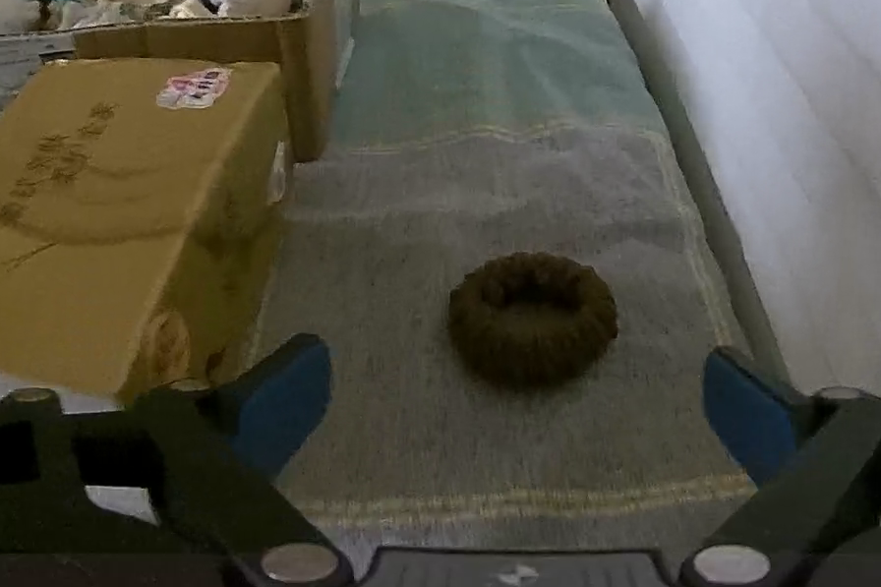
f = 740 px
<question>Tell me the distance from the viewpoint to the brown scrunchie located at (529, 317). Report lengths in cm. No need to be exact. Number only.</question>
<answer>21</answer>
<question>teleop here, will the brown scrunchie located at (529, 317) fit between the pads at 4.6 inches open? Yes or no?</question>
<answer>yes</answer>
